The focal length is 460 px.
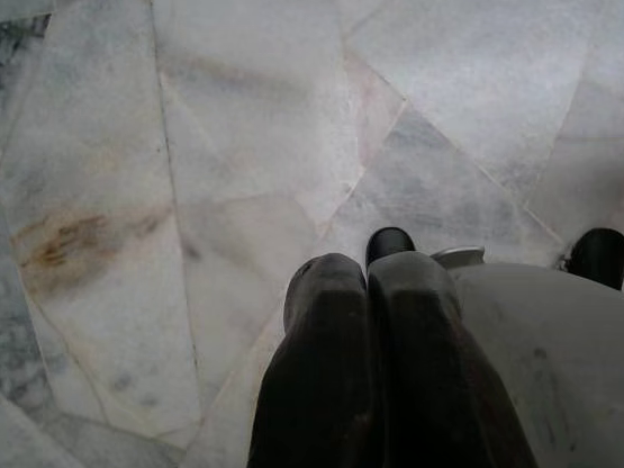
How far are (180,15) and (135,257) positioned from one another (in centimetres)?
34.2

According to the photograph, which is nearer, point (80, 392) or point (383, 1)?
point (383, 1)

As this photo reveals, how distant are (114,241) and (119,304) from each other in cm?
9.2

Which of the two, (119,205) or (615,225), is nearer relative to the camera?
(615,225)

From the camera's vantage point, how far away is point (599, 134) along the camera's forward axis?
1.873 ft

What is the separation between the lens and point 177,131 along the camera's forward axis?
0.64 metres

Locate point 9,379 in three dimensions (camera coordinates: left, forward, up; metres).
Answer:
(0.456, 0.693, -0.220)

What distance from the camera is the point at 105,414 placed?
0.68 meters

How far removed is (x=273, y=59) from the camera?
615 mm

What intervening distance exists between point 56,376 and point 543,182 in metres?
0.75

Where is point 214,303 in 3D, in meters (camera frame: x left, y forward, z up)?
(0.139, 0.646, -0.098)

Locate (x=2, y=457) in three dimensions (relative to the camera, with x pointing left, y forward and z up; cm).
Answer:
(47.1, 70.0, -34.1)

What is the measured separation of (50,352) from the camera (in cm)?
68.4

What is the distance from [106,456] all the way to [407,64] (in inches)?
28.04

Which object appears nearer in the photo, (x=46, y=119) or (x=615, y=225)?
(x=615, y=225)

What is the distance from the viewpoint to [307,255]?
2.042 ft

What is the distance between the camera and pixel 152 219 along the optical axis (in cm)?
65.2

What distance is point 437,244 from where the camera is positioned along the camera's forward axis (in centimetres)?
60.2

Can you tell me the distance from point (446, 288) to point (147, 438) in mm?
718

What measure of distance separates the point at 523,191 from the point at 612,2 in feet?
0.86

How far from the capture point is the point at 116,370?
26.46 inches
